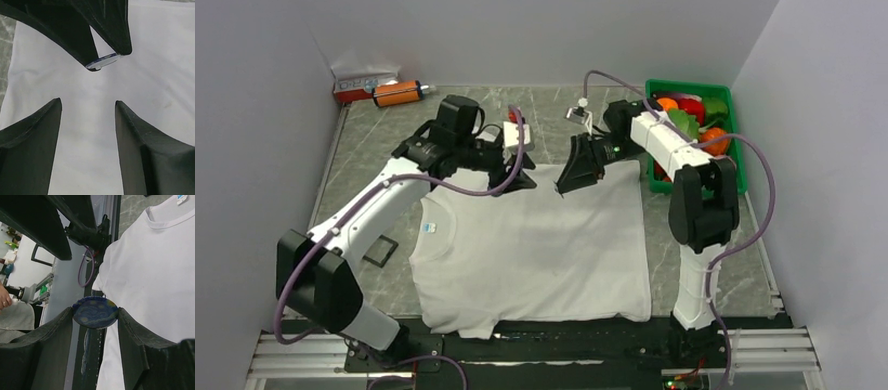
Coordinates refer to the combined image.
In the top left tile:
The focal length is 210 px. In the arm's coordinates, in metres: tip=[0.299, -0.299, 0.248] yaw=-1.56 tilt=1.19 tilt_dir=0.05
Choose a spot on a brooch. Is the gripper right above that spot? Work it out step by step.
Brooch: pixel (104, 61)
Going straight down, the gripper lands at: (104, 130)
Error right in the image ≈ 0.011 m
Error up in the image ≈ 0.045 m
Image right, in the arm's axes = (cos(yaw), sin(yaw)) = (cos(-1.56), sin(-1.56)) = (0.011, -1.000)
Image up, in the arm's axes = (-sin(yaw), cos(yaw)) = (1.000, 0.011)
Move = error right × image right + error up × image up = 0.011 × (0.011, -1.000) + 0.045 × (1.000, 0.011) = (0.045, -0.011) m
Target = tip + move = (0.299, -0.299) + (0.045, -0.011) = (0.344, -0.310) m
Length of the move = √(0.045² + (-0.011)²) = 0.046 m
Lined up (within 0.02 m)? 0.046 ≥ 0.02, so no
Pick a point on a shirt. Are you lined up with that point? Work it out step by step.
Shirt: pixel (164, 85)
Going straight down, the gripper lands at: (104, 130)
Error right in the image ≈ 0.111 m
Error up in the image ≈ 0.081 m
Image right, in the arm's axes = (cos(yaw), sin(yaw)) = (cos(-1.56), sin(-1.56)) = (0.011, -1.000)
Image up, in the arm's axes = (-sin(yaw), cos(yaw)) = (1.000, 0.011)
Move = error right × image right + error up × image up = 0.111 × (0.011, -1.000) + 0.081 × (1.000, 0.011) = (0.082, -0.110) m
Target = tip + move = (0.299, -0.299) + (0.082, -0.110) = (0.381, -0.409) m
Length of the move = √(0.082² + (-0.110)²) = 0.137 m
Lined up (within 0.02 m)? 0.137 ≥ 0.02, so no
